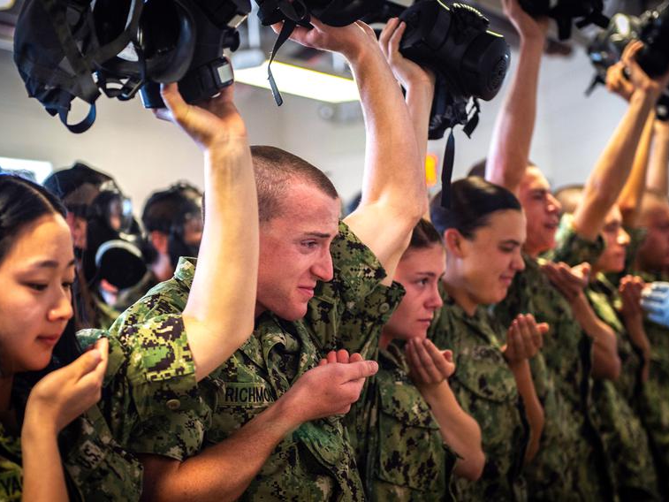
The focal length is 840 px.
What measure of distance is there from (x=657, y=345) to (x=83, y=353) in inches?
98.1

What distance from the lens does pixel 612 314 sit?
2.96m

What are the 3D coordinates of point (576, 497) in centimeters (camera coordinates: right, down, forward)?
(72, 73, 251)

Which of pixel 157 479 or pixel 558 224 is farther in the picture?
pixel 558 224

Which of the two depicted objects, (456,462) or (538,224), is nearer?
(456,462)

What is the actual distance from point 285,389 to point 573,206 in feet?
6.81

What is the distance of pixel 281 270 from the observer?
1.46 meters

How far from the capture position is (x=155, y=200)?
2862 millimetres

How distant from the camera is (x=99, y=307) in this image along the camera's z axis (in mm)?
2393

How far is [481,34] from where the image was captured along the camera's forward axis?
1.75m

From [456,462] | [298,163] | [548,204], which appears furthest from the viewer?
[548,204]

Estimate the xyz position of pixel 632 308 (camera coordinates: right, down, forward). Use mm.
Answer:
(1049, 201, 2975)

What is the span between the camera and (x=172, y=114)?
1.17 meters

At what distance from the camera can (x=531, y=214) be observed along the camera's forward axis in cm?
278

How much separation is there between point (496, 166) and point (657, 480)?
1.27 meters

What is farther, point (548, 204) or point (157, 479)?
point (548, 204)

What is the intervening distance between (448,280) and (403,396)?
614 mm

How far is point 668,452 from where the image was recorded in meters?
3.06

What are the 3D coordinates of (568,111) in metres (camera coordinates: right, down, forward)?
(1.68, -1.00, 6.04)

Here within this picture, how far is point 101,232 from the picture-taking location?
2239 mm

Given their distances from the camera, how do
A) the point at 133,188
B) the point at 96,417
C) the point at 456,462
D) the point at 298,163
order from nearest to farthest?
the point at 96,417, the point at 298,163, the point at 456,462, the point at 133,188

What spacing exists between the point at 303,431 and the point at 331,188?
442 millimetres

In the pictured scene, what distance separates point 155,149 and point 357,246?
235 cm
